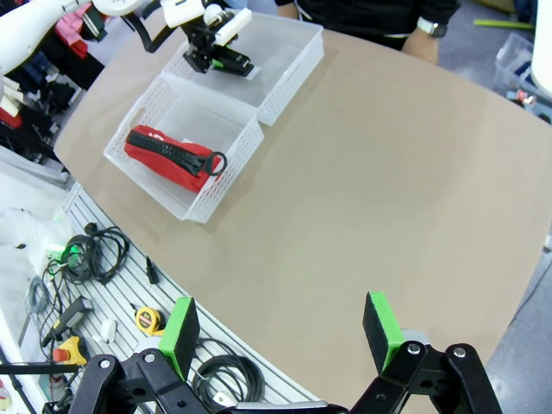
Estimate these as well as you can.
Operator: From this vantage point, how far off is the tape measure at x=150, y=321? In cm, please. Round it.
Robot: 64 cm.
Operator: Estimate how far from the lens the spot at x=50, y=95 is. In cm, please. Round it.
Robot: 232 cm.
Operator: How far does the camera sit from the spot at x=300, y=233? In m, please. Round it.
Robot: 0.49 m.
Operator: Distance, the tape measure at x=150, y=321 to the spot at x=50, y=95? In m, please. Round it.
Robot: 2.88 m.
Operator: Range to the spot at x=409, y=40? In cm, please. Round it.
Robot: 59 cm.
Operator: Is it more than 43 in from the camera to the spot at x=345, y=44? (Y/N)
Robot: N.
